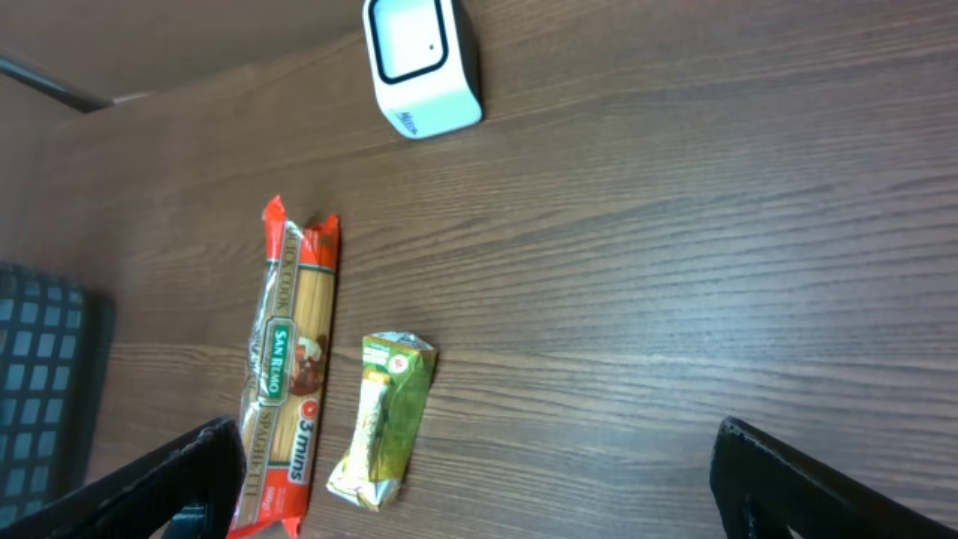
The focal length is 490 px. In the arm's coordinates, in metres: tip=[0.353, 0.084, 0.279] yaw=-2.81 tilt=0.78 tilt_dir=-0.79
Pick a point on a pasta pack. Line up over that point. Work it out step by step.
Pasta pack: pixel (294, 307)
Spot straight below the gripper: (632, 410)
Error right in the picture ≈ -0.291 m
Error up in the picture ≈ 0.088 m
Picture right, in the arm's axes = (cos(yaw), sin(yaw)) = (cos(-2.81), sin(-2.81)) = (-0.946, -0.326)
Picture up, in the arm's axes = (-sin(yaw), cos(yaw)) = (0.326, -0.946)
Move = error right × picture right + error up × picture up = -0.291 × (-0.946, -0.326) + 0.088 × (0.326, -0.946) = (0.304, 0.012) m
Goal = tip + move = (0.353, 0.084) + (0.304, 0.012) = (0.657, 0.096) m
Distance to move = √(0.304² + 0.012²) = 0.304 m
Lined up before moving (within 0.02 m)? 0.304 ≥ 0.02, so no
